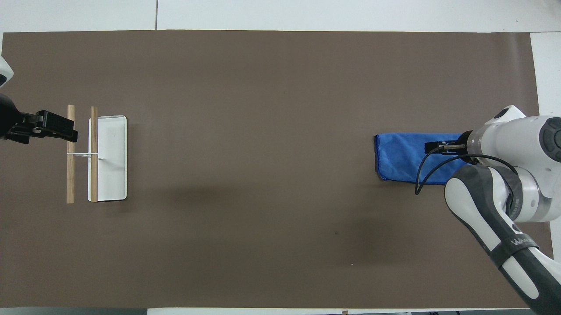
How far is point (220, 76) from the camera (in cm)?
88.7
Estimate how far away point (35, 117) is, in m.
0.454
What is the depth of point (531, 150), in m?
0.458
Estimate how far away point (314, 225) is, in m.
0.838
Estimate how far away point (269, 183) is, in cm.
84.9
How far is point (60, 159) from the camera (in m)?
0.850
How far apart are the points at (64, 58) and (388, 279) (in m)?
1.130
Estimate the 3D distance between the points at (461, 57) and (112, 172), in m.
1.064
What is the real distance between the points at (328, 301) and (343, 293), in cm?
4.6
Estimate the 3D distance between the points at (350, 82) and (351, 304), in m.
0.624
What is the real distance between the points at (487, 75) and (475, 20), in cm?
17.6
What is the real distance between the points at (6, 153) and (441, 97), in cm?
126.6
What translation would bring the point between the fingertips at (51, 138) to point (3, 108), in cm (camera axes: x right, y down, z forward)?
3.4, -3.4, -13.2
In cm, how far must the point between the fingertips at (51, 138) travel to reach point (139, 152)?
29.9
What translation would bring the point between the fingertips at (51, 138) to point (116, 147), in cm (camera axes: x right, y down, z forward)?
-4.2, 0.6, 29.8
